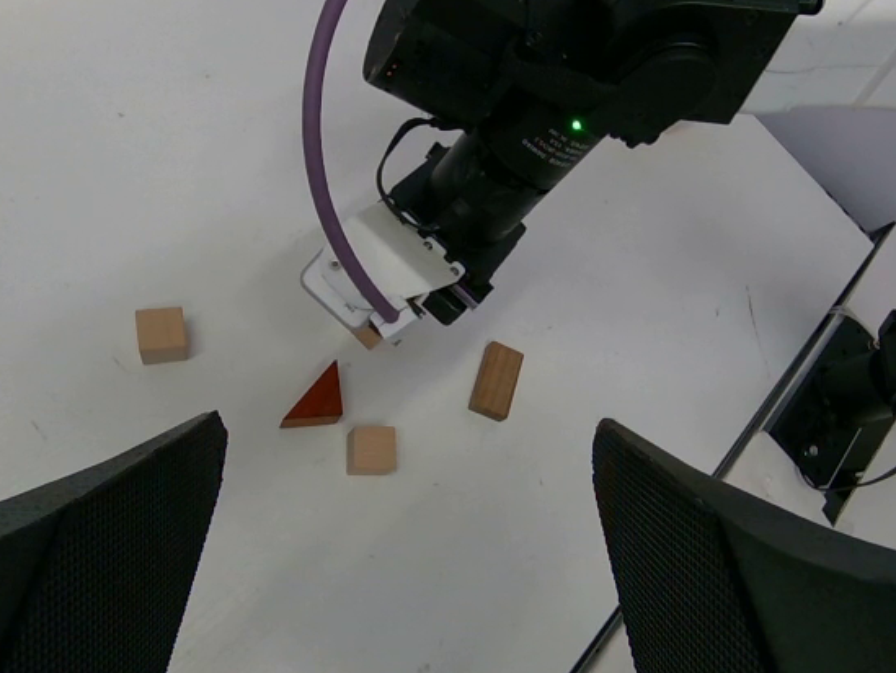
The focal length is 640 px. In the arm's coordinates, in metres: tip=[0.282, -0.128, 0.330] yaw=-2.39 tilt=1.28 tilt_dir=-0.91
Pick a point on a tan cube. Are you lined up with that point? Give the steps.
Tan cube: at (371, 450)
Spot straight below the gripper: (283, 547)
Gap right in the image ≈ 0.052 m
Gap up in the image ≈ 0.065 m
Image right, in the arm's axes = (cos(yaw), sin(yaw)) = (cos(-2.39), sin(-2.39)) = (-0.731, -0.683)
Image up, in the arm's axes = (-sin(yaw), cos(yaw)) = (0.683, -0.731)
Move = gap right · image right + gap up · image up = 0.052 · (-0.731, -0.683) + 0.065 · (0.683, -0.731) = (0.006, -0.083) m
Target = tip + move = (0.282, -0.128) + (0.006, -0.083) = (0.288, -0.211) m
Length of the move = √(0.006² + (-0.083)²) = 0.083 m
Lined up (within 0.02 m)? 0.083 ≥ 0.02, so no
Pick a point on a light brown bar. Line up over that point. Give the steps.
Light brown bar: at (495, 379)
Spot straight below the gripper: (283, 547)
Gap right in the image ≈ 0.153 m
Gap up in the image ≈ 0.136 m
Image right, in the arm's axes = (cos(yaw), sin(yaw)) = (cos(-2.39), sin(-2.39)) = (-0.731, -0.683)
Image up, in the arm's axes = (-sin(yaw), cos(yaw)) = (0.683, -0.731)
Move = gap right · image right + gap up · image up = 0.153 · (-0.731, -0.683) + 0.136 · (0.683, -0.731) = (-0.019, -0.204) m
Target = tip + move = (0.282, -0.128) + (-0.019, -0.204) = (0.263, -0.332) m
Length of the move = √((-0.019)² + (-0.204)²) = 0.205 m
Already lined up (within 0.02 m)? 0.205 ≥ 0.02, so no
